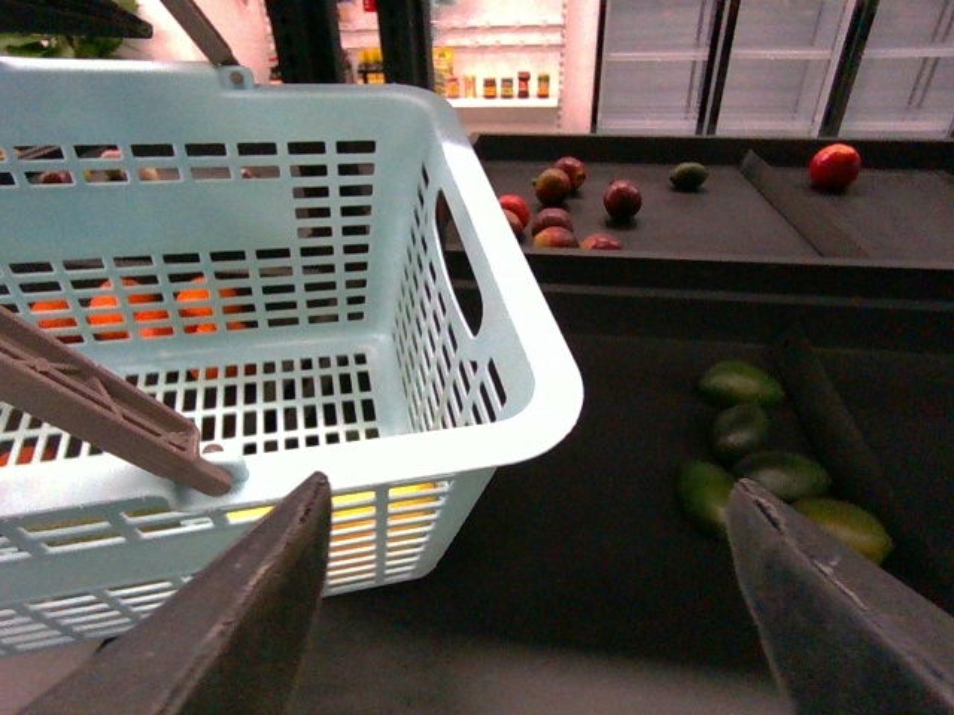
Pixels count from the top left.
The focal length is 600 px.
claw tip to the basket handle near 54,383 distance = 11.2 centimetres.
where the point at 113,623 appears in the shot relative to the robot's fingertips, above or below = Below.
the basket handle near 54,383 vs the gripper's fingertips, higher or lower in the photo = Higher.
